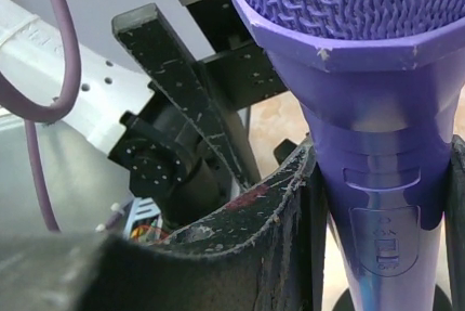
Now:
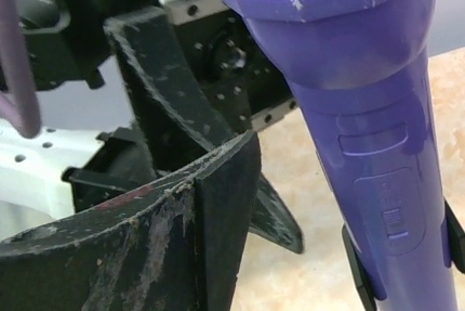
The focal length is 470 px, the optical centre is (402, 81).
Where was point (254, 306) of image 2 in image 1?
hidden
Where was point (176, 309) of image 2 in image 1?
on the gripper
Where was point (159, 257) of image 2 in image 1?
on the gripper
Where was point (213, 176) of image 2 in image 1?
on the gripper
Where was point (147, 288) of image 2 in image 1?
on the gripper
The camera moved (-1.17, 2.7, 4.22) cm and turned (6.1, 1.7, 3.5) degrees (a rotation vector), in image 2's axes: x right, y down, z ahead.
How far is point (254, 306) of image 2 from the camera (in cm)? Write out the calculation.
In image 1: hidden, so can't triangulate
Estimated depth ≈ 40.9 cm
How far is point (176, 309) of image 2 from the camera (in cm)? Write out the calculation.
In image 1: it moves with the camera, so can't triangulate
Estimated depth ≈ 9.2 cm
